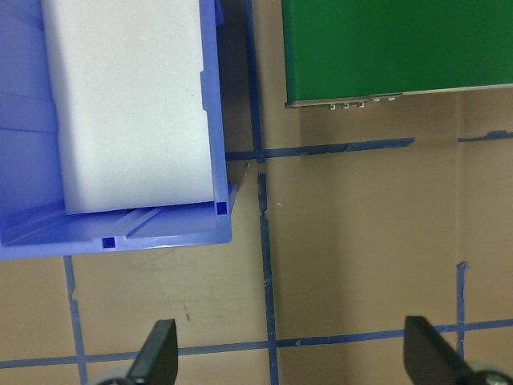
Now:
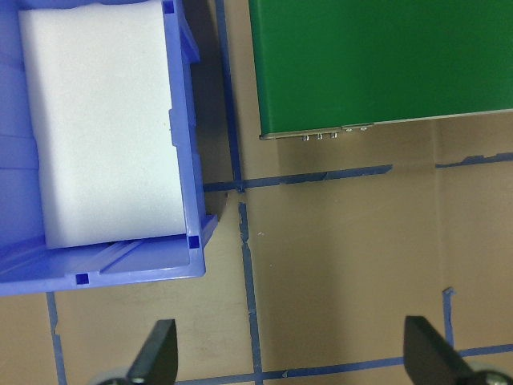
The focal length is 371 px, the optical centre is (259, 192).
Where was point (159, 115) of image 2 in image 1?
[182, 81]
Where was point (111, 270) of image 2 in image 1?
[136, 235]
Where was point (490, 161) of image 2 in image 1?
[512, 137]
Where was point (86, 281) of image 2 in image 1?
[113, 245]
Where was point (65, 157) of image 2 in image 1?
[84, 121]
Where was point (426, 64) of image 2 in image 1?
[459, 34]
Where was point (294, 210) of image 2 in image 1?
[314, 182]
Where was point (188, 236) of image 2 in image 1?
[216, 202]
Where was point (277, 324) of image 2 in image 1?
[293, 294]
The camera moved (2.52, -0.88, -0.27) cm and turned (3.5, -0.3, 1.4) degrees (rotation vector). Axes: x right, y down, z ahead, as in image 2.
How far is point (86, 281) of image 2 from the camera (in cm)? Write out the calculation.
In image 1: (113, 245)
Lens distortion: small
With the camera's turn undone = (113, 245) rotated by (-3.5, 0.3, -1.4) degrees = (115, 272)
Shift in x = 115 - 86 = 29 px
Pixels from centre = 115 - 259 = -144 px
Depth = (focal length * move right - pixels from centre * move ahead) / shift = (371 * 2.52 - (-144) * (-0.27)) / 29 = (934.92 - 38.88) / 29 = 896.04 / 29 = 30.9 cm
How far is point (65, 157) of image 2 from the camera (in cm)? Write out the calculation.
In image 1: (84, 121)
Lens distortion: small
With the camera's turn undone = (84, 121) rotated by (-3.5, 0.3, -1.4) degrees = (87, 149)
Shift in x = 87 - 65 = 22 px
Pixels from centre = 87 - 259 = -172 px
Depth = (focal length * move right - pixels from centre * move ahead) / shift = (371 * 2.52 - (-172) * (-0.27)) / 22 = (934.92 - 46.44) / 22 = 888.48 / 22 = 40.4 cm
